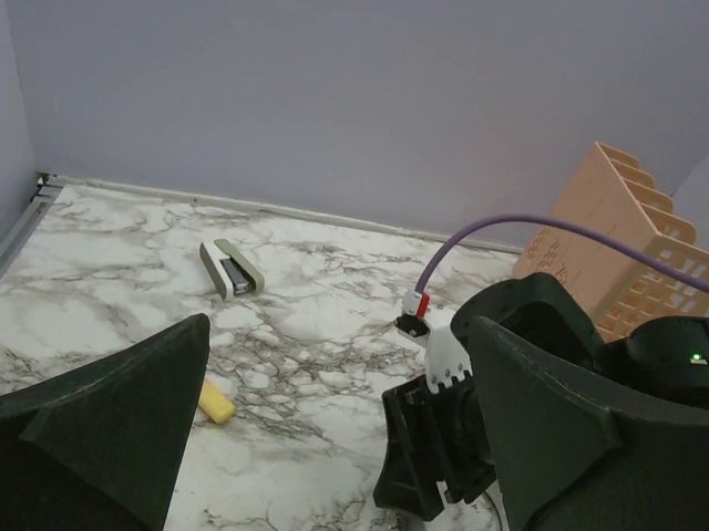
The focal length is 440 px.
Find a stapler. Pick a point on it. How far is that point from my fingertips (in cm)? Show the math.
Where the fingertips would meet: pixel (338, 326), depth ≈ 14.9 cm
Stapler: pixel (235, 276), depth ≈ 57.7 cm
Forward = object depth − fingertip depth = 57.7 − 14.9 = 42.8 cm
Right of the fingertips ≈ -15.7 cm
Down from the fingertips ≈ -1.2 cm
Total distance = √(forward² + right² + down²) = √(42.8² + (-15.7)² + (-1.2)²) = 45.6 cm
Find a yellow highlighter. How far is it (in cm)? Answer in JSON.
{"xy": [215, 404], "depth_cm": 43.2}
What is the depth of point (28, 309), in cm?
47.0
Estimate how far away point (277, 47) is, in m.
0.617
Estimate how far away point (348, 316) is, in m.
0.612
